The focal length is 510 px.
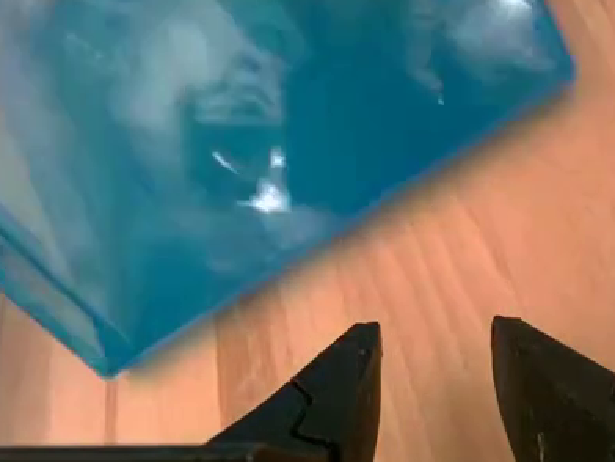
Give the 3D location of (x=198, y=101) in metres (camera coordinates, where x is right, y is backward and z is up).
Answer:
(-0.029, -0.146, 0.035)

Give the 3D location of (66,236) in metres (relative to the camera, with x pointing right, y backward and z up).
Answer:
(-0.067, -0.155, -0.002)

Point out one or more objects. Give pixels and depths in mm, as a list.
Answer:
- case (240, 126): 146 mm

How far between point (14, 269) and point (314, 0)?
112mm

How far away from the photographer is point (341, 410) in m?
0.07

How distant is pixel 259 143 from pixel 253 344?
0.06 metres

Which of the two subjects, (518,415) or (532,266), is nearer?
(518,415)

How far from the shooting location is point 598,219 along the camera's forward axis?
0.401ft

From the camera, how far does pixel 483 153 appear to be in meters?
0.15

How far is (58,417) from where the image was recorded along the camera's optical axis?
19.4cm

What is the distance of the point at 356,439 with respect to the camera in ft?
0.24

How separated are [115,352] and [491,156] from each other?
13.0cm

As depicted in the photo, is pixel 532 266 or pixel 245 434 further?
pixel 532 266

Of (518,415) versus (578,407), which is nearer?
(578,407)

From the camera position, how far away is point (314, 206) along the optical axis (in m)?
0.15

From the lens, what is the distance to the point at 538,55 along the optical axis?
0.13 m

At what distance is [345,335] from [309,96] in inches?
2.85

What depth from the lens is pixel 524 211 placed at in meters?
0.13
